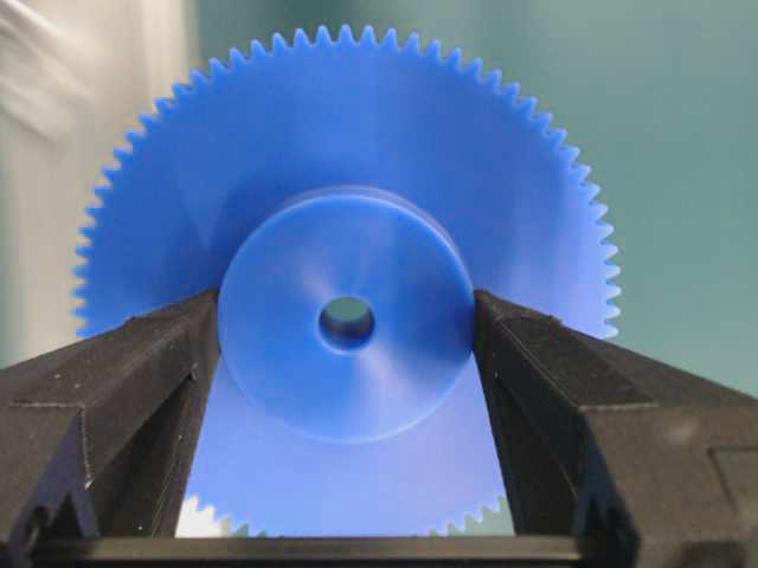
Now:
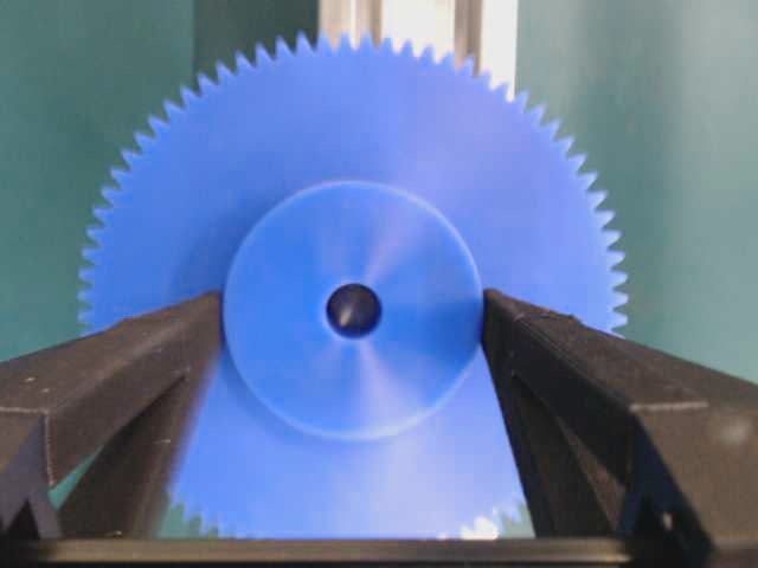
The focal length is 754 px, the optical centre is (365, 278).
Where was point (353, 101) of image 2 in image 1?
out of view
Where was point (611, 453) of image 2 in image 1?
on the gripper
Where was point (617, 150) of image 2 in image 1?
[284, 21]
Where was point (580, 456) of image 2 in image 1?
on the gripper
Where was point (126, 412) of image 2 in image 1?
on the gripper
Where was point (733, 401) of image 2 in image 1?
on the gripper
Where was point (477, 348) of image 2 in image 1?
moved
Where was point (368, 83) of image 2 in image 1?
out of view
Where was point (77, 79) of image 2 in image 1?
out of view
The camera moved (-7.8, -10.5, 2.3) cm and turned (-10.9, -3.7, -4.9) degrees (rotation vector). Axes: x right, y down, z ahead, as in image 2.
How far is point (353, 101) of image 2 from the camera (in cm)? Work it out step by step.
Match in image 1: out of view, so can't triangulate
Estimated depth ≈ 15.8 cm
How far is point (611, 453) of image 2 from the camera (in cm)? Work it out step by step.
Match in image 1: it moves with the camera, so can't triangulate
Estimated depth ≈ 9.9 cm
